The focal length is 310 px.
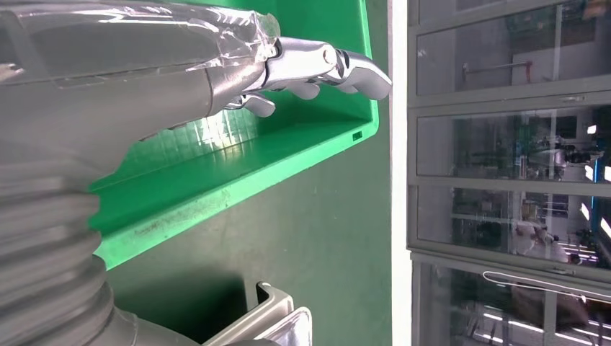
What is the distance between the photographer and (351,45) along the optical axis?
0.359 m
